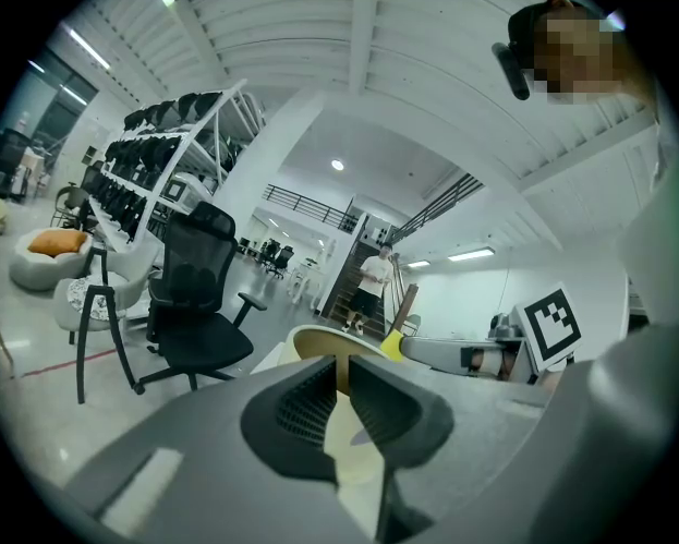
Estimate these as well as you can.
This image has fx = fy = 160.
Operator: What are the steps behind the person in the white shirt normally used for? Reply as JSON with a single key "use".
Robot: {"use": "walking up or down between floors"}
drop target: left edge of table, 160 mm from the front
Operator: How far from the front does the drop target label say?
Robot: 160 mm
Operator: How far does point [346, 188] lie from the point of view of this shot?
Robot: 6.40 m
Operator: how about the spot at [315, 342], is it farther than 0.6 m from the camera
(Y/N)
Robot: N
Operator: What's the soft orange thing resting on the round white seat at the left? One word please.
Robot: Cushion
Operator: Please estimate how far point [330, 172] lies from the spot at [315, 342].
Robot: 7.30 m
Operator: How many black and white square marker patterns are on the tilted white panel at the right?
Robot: There is one marker pattern on the panel.
